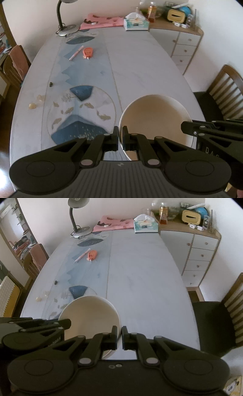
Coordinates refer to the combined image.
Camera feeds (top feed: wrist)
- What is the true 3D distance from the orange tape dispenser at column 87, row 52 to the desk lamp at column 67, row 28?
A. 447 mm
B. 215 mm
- A
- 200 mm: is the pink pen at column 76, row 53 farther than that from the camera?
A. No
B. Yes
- B
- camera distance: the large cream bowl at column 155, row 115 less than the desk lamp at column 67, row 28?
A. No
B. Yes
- B
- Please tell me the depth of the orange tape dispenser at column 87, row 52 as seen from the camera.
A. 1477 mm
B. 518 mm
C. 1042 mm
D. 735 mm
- B
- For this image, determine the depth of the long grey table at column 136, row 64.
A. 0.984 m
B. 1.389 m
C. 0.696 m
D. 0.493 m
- D
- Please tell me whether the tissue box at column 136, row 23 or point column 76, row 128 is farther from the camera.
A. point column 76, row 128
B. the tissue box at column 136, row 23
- B
